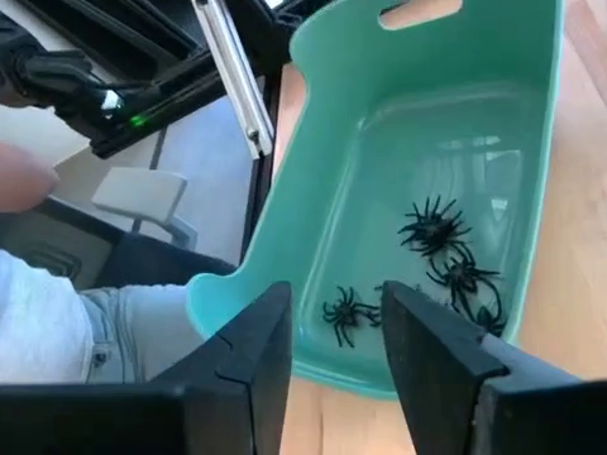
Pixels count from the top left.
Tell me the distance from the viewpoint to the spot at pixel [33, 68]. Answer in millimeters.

About 409 mm from the camera.

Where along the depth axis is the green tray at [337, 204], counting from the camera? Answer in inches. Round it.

It's roughly 11 in from the lens.

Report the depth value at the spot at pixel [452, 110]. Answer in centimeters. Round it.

I'd estimate 25 cm.

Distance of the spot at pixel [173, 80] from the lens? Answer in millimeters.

Maybe 472 mm.

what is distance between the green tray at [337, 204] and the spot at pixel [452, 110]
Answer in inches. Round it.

roughly 4 in

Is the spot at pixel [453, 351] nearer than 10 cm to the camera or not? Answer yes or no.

yes

